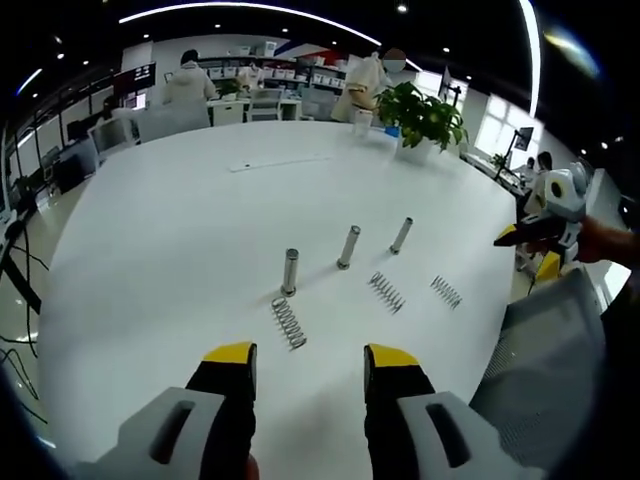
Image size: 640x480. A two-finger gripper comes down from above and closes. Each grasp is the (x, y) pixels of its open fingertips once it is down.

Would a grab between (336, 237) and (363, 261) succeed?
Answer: Yes

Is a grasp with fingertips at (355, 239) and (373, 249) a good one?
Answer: No

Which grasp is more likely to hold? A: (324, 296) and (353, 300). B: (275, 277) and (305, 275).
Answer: B

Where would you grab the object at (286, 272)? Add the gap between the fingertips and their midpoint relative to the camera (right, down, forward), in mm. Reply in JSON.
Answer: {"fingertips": [[276, 260], [304, 291]], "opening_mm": 47, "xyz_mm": [-25, 26, 205]}

